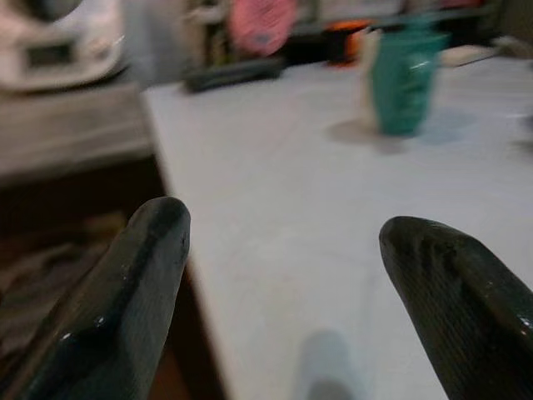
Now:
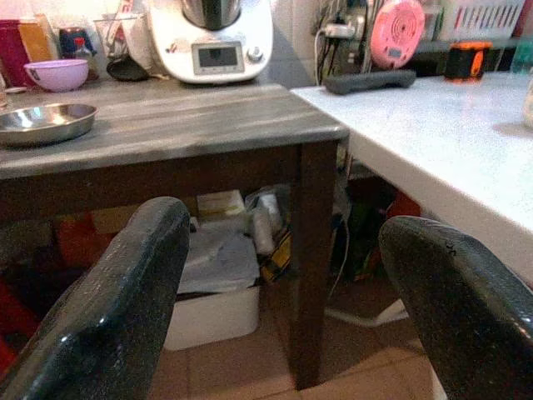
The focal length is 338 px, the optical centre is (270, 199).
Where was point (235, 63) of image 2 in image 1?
[73, 63]
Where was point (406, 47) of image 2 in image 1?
[277, 31]
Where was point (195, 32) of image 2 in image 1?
[21, 26]
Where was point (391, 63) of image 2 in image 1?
[258, 51]
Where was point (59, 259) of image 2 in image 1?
out of view
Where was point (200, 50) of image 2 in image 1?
[29, 48]
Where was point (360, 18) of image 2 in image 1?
out of view
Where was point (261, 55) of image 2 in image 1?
[107, 50]
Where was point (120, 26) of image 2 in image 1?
out of view
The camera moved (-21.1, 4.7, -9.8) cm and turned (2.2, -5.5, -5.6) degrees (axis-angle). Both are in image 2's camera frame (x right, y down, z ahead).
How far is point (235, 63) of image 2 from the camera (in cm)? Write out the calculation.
In image 1: (73, 63)
Lens distortion: small
Without the rotation = (73, 63) rotated by (-2.2, 5.5, 5.6) degrees = (129, 68)
Shift in x = 129 - 235 = -106 px
Pixels from centre = 129 - 270 = -141 px
Depth = (focal length * move right - pixels from centre * move ahead) / shift = (338 * (-21.1) - (-141) * (-9.8)) / (-106) = (-7131.8 - 1381.8) / (-106) = -8513.6 / (-106) = 80.3 cm
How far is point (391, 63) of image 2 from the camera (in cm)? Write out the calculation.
In image 1: (258, 51)
Lens distortion: small
Without the rotation = (258, 51) rotated by (-2.2, 5.5, 5.6) degrees = (304, 67)
Shift in x = 304 - 391 = -87 px
Pixels from centre = 304 - 270 = 34 px
Depth = (focal length * move right - pixels from centre * move ahead) / shift = (338 * (-21.1) - 34 * (-9.8)) / (-87) = (-7131.8 - (-333.2)) / (-87) = -6798.6 / (-87) = 78.1 cm
